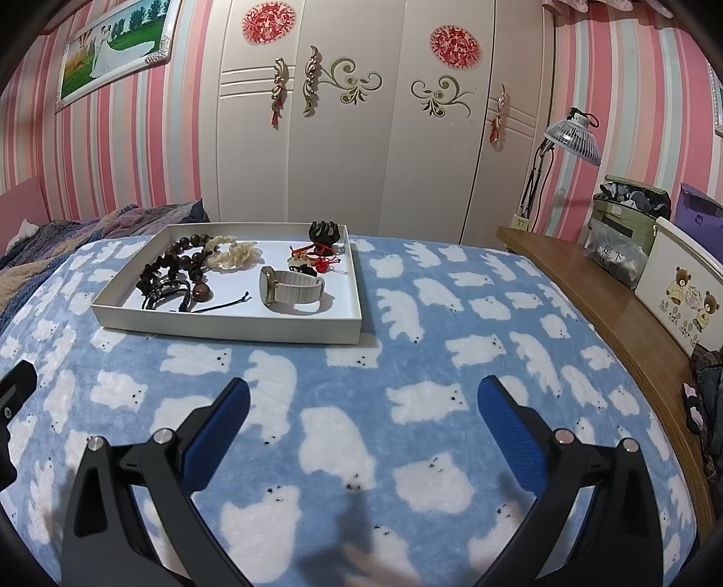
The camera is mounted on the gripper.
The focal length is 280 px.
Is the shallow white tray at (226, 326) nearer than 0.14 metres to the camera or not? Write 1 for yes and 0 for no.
0

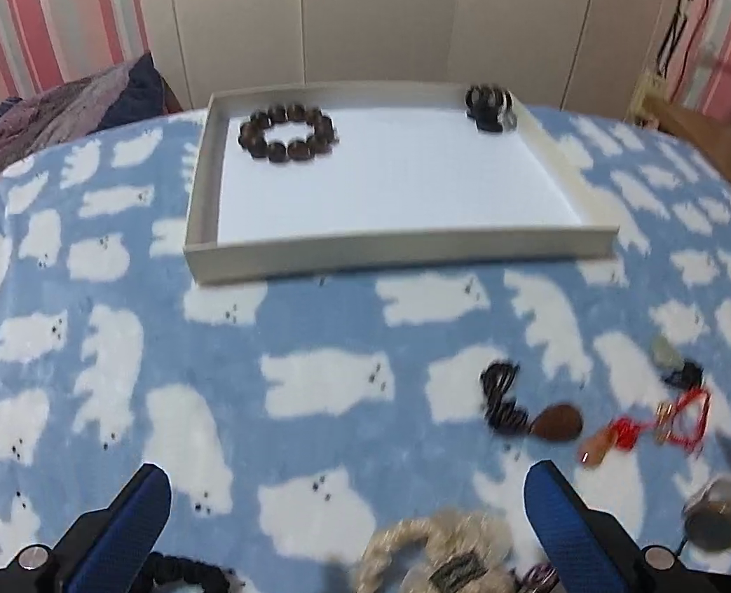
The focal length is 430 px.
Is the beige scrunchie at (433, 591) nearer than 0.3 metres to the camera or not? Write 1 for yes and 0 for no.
1

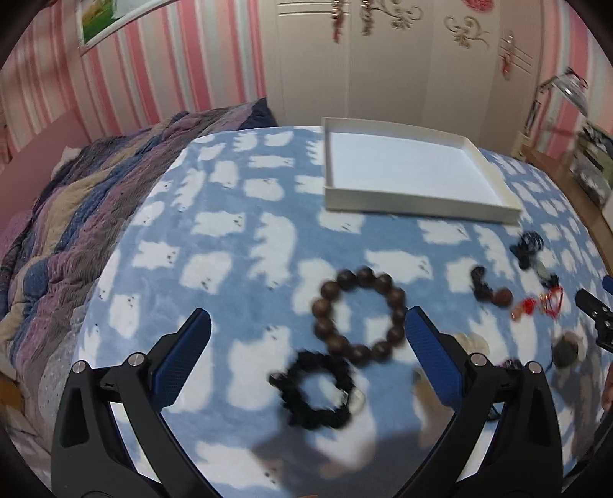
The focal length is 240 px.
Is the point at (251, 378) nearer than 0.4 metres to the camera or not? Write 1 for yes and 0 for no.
1

